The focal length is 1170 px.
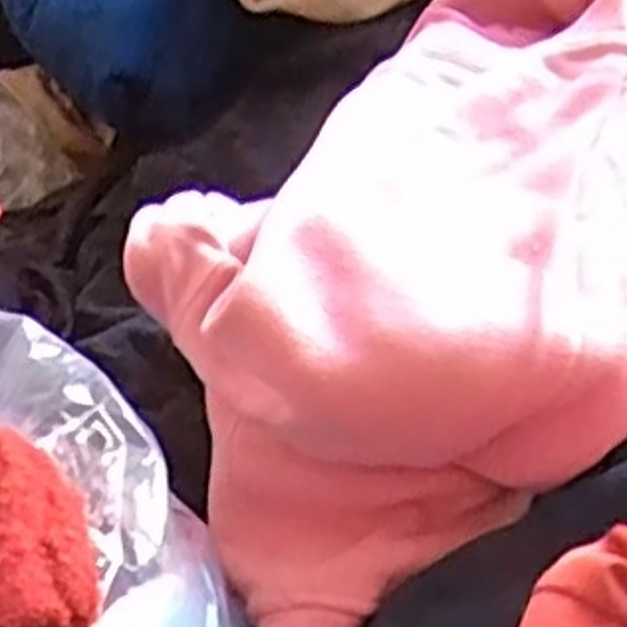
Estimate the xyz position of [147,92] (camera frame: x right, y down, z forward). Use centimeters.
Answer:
(-9.4, -12.5, 66.4)

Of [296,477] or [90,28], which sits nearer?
[296,477]

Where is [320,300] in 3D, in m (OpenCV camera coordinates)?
(0.003, -0.005, 0.477)

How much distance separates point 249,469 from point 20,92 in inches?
13.97

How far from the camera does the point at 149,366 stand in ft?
2.020

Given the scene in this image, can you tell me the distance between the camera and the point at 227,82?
665 millimetres

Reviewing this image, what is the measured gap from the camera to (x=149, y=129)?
2.154 feet

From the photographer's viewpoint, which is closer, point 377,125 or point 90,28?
point 377,125

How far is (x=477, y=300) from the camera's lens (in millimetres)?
480

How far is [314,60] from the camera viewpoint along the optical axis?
667mm

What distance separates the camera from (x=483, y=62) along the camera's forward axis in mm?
606

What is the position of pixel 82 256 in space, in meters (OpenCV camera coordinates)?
(-0.144, -0.035, 0.719)

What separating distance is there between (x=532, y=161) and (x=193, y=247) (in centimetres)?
15.4

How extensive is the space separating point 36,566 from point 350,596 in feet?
0.660

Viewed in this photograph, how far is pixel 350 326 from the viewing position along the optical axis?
0.473 meters

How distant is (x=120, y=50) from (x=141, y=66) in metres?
0.018

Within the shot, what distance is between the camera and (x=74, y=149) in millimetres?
786

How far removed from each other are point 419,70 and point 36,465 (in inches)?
12.10

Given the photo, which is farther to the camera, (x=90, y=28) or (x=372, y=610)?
(x=90, y=28)

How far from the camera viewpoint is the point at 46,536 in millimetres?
367

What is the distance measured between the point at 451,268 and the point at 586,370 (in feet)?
0.230
